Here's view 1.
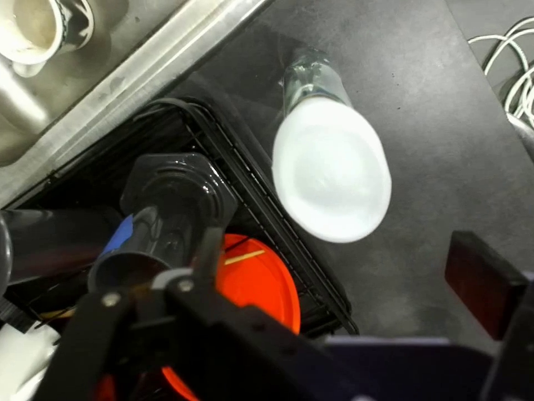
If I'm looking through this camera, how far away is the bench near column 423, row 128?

Roughly 37.9 cm.

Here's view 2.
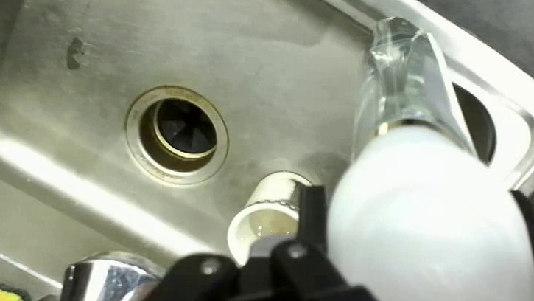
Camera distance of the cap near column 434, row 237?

Roughly 12.6 cm.

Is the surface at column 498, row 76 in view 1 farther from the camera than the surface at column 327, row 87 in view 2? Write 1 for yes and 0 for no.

1

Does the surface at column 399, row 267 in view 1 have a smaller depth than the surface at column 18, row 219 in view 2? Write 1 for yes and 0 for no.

1

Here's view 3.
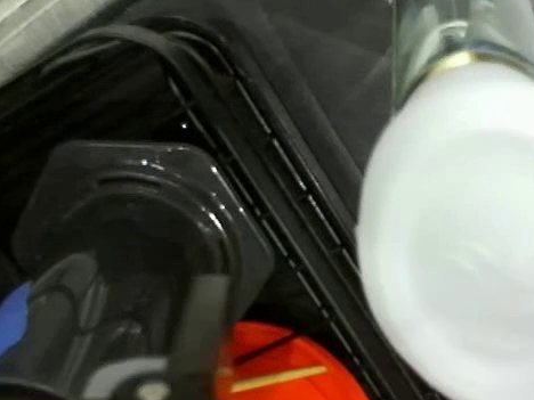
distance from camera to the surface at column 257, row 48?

Roughly 35.1 cm.

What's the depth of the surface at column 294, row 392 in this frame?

Roughly 34.8 cm.

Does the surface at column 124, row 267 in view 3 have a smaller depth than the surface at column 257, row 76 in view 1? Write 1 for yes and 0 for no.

1

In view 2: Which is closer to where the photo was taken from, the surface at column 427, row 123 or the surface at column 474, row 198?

The surface at column 474, row 198.

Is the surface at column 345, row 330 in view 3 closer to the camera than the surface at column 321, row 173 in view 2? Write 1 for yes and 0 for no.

1

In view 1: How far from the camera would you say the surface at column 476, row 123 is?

Roughly 37.4 cm.

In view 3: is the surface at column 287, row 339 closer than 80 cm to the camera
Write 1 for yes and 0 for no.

1

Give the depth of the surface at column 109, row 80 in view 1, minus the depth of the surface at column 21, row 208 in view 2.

-22.7 cm.

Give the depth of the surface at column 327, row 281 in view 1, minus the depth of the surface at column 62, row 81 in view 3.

8.4 cm.

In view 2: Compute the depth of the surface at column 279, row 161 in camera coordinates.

Roughly 58.4 cm.

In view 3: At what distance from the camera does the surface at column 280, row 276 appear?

Roughly 35.2 cm.

